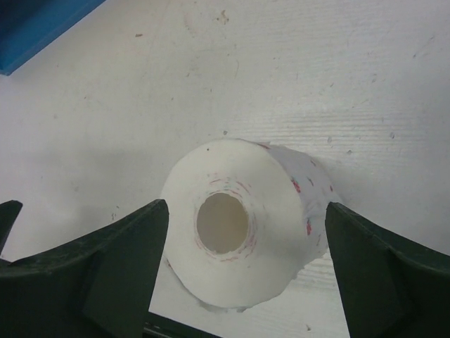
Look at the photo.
Along the approach direction, how far must the gripper still advance to reach the roll near (249, 193) in centimetres? No need to be exact. Format: JSON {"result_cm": 3}
does the gripper's pointing line pass within 2 cm of the roll near (249, 193)
Format: JSON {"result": false}
